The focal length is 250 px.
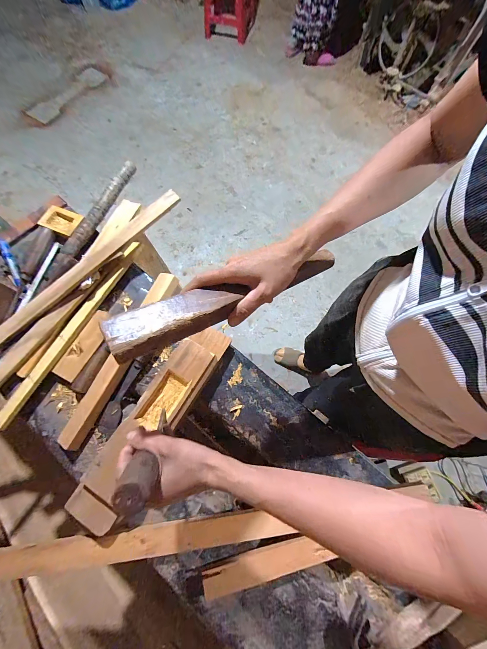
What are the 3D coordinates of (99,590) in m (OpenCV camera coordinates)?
(-0.375, 0.694, 0.653)

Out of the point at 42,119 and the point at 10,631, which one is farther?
the point at 42,119

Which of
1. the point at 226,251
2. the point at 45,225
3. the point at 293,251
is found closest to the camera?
the point at 293,251

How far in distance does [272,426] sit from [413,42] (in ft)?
7.502

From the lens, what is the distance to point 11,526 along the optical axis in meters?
0.672

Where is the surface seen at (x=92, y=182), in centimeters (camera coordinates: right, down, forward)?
(-95.3, -89.8, 157.9)

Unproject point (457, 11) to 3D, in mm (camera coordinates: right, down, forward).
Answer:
(1159, -1694, 1357)

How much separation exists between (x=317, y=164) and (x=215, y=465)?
183.2 cm

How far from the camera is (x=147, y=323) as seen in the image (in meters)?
0.269

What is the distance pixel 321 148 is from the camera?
5.368 ft

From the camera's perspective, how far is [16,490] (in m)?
0.723

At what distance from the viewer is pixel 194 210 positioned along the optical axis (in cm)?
146.7

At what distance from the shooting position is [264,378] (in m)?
0.552

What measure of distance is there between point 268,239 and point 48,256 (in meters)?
1.092

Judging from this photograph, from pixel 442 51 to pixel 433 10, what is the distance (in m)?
0.254

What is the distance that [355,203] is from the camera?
0.301 metres

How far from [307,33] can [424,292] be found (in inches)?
102.70

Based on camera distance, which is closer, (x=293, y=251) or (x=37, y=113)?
(x=293, y=251)

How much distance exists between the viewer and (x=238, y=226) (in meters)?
1.449

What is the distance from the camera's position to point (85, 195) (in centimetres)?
158.4

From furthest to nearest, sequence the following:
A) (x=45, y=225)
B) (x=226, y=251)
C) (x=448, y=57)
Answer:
(x=448, y=57) > (x=226, y=251) > (x=45, y=225)

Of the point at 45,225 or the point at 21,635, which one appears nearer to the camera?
the point at 45,225

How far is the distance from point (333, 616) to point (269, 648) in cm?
11.8
